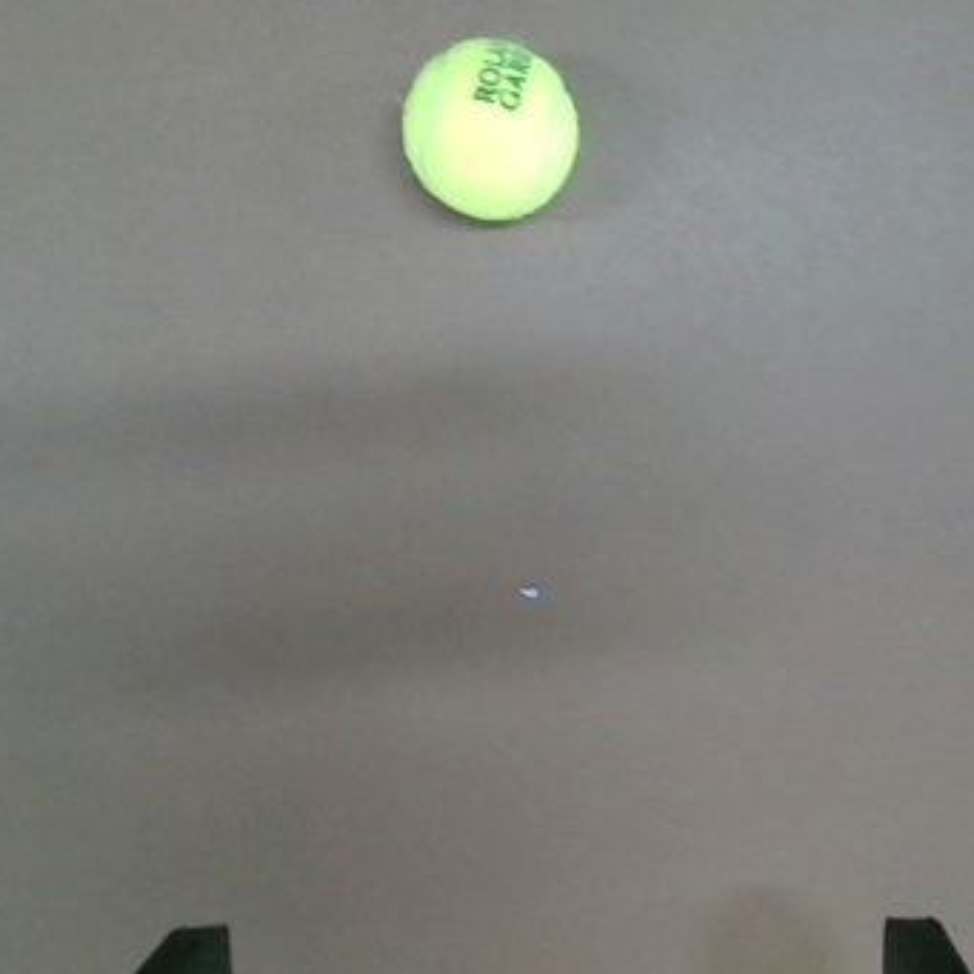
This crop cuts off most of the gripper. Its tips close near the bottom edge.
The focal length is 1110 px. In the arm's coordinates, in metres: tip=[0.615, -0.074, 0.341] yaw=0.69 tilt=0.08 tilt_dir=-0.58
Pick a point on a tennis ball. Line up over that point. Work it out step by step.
Tennis ball: pixel (489, 109)
Spot straight below the gripper: (581, 518)
Offset right in the picture ≈ -0.030 m
Offset up in the picture ≈ 0.166 m
Picture right, in the arm's axes = (cos(yaw), sin(yaw)) = (cos(0.69), sin(0.69)) = (0.771, 0.637)
Picture up, in the arm's axes = (-sin(yaw), cos(yaw)) = (-0.637, 0.771)
Move = offset right · picture right + offset up · picture up = -0.030 · (0.771, 0.637) + 0.166 · (-0.637, 0.771) = (-0.129, 0.109) m
Target = tip + move = (0.615, -0.074) + (-0.129, 0.109) = (0.486, 0.035) m
Length of the move = √((-0.129)² + 0.109²) = 0.169 m
Already lined up (within 0.02 m)? 0.169 ≥ 0.02, so no
